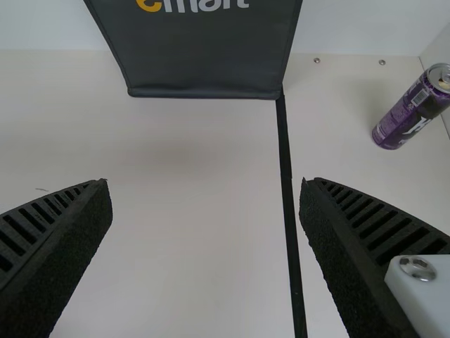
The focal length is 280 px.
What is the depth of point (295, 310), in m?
0.38
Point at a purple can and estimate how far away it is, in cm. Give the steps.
Location: (427, 98)
Opposite edges: (404, 95), (429, 121)
Size in the image = sqrt((429 - 404)^2 + (121 - 95)^2) = 36 px
Actual size: about 5.3 cm
Distance = focal length * actual size / size in the image = 280 * 5.3 / 36 = 41.2 cm
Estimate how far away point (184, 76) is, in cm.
49.2
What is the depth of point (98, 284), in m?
0.40
